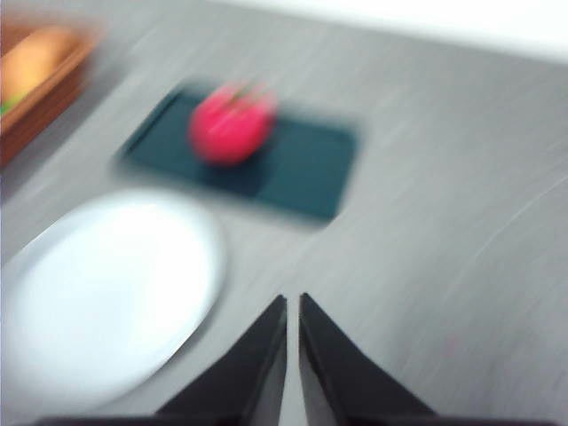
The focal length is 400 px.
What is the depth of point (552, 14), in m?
0.601
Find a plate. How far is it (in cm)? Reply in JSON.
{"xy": [98, 293], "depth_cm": 36.4}
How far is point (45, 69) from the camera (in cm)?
47.3
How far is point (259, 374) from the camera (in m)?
0.078
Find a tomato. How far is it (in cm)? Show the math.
Pixel: (231, 128)
Edge pixels: (205, 98), (256, 149)
Apparent size = sqrt((256 - 205)^2 + (149 - 98)^2) = 72 px
True size: about 7.7 cm
Distance from the camera = focal length * true size / apparent size = 400 * 7.7 / 72 = 42.8 cm
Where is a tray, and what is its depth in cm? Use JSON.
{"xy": [302, 169], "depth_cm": 47.1}
